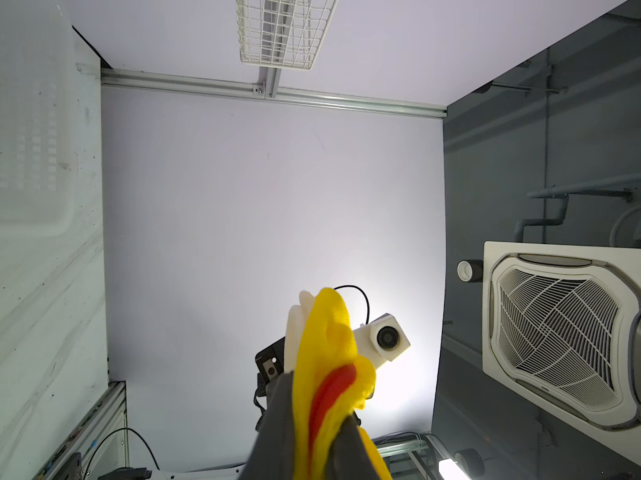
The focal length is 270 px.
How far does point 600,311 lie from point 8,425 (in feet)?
7.046

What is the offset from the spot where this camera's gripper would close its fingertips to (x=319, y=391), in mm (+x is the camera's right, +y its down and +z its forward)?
(2, -5, -11)

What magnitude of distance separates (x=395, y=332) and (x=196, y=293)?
2.018ft

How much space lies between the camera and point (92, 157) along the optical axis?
22.03 inches

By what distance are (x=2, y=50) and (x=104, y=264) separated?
491mm

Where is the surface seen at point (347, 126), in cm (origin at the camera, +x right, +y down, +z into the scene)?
(7.9, -31.8, 80.3)

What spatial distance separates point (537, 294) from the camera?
5.630 feet

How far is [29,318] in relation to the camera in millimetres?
396

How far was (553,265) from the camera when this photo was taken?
1639mm

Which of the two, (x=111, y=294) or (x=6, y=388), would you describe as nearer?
(x=6, y=388)

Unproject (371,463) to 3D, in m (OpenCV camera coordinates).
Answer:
(0.012, 0.048, 0.062)

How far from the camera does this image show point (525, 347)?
1794 mm

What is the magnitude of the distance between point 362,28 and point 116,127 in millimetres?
622

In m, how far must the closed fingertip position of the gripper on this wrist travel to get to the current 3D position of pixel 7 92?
0.459

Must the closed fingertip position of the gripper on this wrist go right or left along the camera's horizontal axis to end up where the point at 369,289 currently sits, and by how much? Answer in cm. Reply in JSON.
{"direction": "right", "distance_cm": 15.3}

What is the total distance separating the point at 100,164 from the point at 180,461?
0.756 metres

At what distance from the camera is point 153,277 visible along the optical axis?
2.284ft

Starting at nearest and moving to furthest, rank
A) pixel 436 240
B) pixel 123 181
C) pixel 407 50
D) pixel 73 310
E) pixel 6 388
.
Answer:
pixel 6 388 → pixel 73 310 → pixel 407 50 → pixel 123 181 → pixel 436 240

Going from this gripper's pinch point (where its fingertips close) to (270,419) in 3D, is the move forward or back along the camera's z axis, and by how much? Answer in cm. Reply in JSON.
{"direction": "back", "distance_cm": 2.1}

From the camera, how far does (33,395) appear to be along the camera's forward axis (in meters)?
0.403

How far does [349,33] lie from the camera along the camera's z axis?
1.742 feet

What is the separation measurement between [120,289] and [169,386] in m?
0.275

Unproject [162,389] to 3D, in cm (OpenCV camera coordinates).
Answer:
(-42.5, 37.8, 71.9)

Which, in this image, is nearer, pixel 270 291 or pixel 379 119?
pixel 270 291

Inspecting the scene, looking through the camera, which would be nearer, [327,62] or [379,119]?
[327,62]

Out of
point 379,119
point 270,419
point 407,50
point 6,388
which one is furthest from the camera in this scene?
point 379,119

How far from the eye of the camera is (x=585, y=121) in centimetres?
213.0
